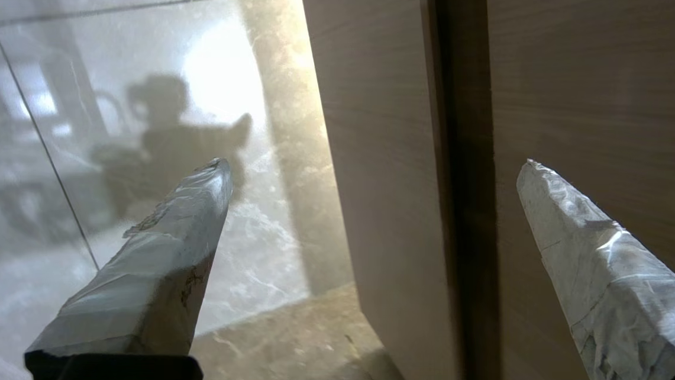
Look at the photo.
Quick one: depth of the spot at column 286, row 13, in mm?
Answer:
666 mm
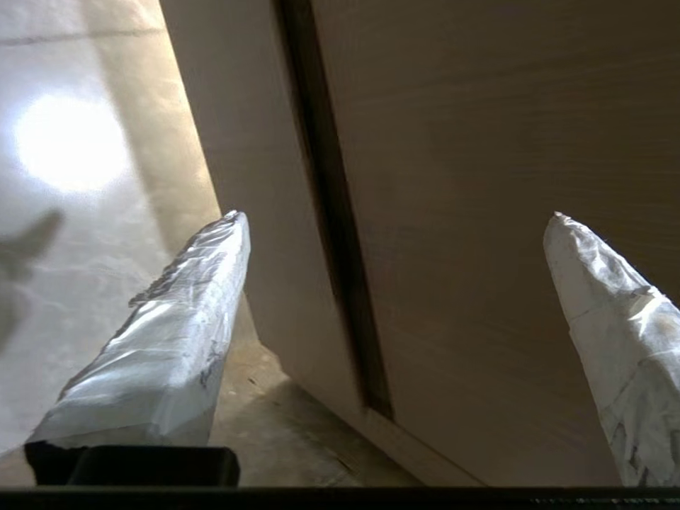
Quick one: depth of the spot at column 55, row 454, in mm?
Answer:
63 mm
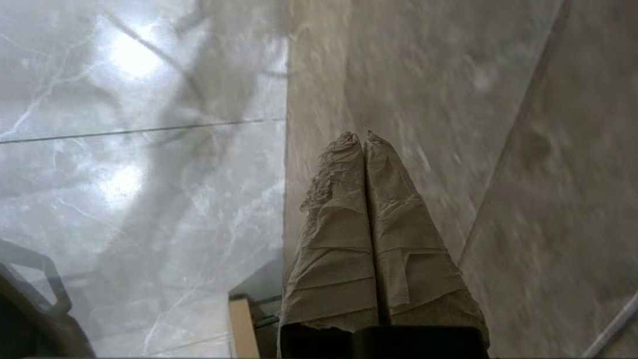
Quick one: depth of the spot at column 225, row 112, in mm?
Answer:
624 mm
